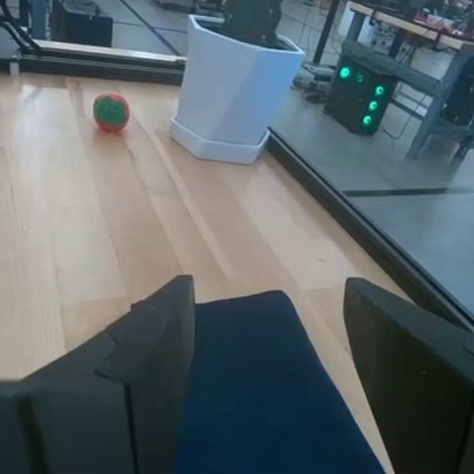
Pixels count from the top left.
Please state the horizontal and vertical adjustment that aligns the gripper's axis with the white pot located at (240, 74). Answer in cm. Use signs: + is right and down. 0.5, -5.6
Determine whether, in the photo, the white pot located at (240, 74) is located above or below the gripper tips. above
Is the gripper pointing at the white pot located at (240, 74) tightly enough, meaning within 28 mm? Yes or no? no
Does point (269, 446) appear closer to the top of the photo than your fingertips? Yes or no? no
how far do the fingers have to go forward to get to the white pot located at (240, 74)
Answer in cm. 39.7
